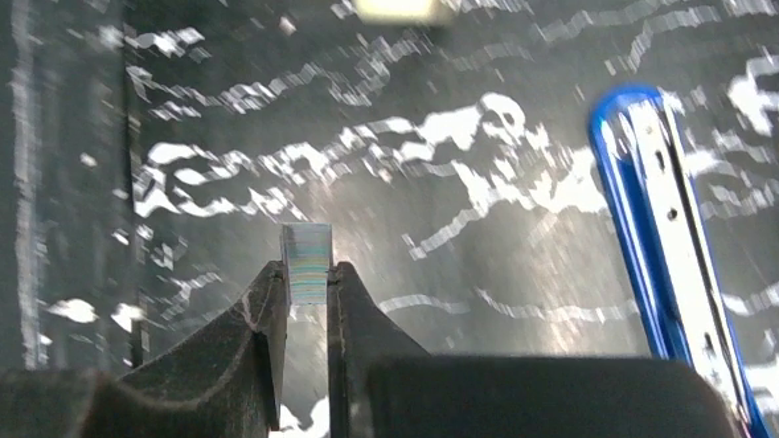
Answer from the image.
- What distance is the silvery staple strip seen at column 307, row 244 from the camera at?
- 146 mm
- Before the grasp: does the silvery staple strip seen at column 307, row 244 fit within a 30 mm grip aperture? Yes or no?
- Yes
